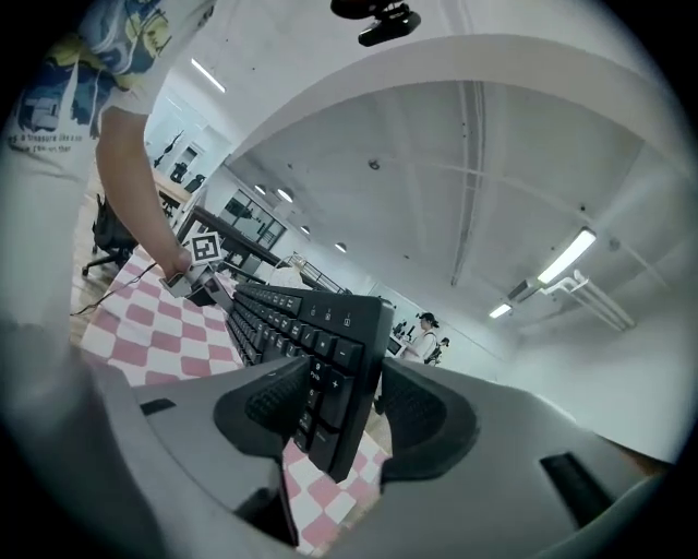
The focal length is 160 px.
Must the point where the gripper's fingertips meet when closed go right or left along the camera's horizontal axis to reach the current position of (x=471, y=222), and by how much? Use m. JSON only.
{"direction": "right", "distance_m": 2.359}

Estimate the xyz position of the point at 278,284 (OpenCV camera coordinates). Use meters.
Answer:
(-0.266, 0.026, 0.608)

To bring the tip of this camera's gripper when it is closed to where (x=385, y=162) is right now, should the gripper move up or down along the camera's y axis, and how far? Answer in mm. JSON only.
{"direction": "up", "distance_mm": 2292}

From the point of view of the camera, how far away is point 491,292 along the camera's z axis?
3.915 m

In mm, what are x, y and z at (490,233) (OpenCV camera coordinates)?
(2743, -858, 2501)

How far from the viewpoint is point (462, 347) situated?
4.578 meters

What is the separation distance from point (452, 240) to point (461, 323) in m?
3.095

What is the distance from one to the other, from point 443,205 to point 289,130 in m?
3.933

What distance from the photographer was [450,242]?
365.5cm

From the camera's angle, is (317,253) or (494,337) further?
(317,253)

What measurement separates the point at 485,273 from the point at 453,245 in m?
1.195

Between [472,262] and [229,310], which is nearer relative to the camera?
[229,310]

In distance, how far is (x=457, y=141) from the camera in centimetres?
157.9

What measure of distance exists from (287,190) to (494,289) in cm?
660.0

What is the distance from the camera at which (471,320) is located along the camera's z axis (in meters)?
4.707

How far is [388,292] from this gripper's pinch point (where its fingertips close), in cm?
612.4

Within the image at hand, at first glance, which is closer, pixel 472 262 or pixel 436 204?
pixel 436 204

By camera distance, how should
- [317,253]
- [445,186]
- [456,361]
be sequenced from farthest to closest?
[317,253]
[456,361]
[445,186]

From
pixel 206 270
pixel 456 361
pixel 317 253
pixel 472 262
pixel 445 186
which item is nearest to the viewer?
pixel 206 270

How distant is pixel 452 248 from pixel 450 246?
80 mm

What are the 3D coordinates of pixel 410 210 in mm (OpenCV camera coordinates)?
(1515, -1616, 3610)

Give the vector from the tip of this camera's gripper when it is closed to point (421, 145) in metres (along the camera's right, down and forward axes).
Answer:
(1.162, -2.106, 1.907)

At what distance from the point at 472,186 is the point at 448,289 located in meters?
4.238

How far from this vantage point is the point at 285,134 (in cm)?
324.4

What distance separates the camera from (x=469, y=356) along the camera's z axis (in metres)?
4.363

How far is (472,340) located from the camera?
4457 millimetres

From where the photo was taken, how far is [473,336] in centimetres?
449.1
